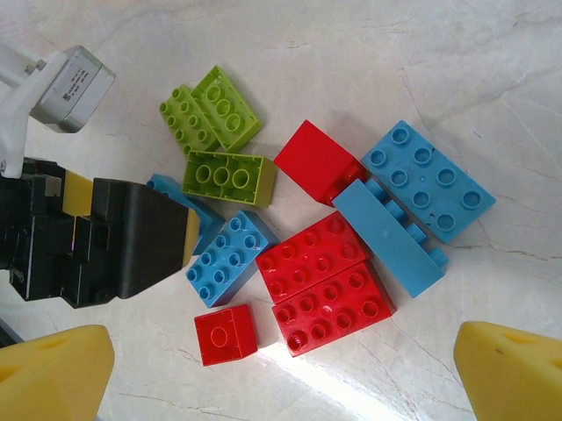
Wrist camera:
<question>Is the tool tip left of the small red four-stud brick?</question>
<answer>Nope.</answer>
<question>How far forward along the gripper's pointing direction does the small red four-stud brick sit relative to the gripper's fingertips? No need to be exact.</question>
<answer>About 9 cm.</answer>
